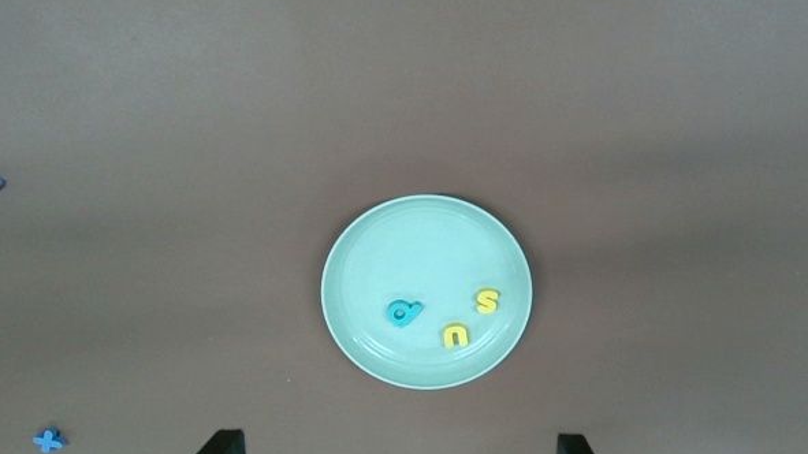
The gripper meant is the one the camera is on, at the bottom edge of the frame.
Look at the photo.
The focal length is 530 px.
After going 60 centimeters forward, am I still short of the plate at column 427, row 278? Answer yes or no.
No.

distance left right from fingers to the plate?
0.1 centimeters right.

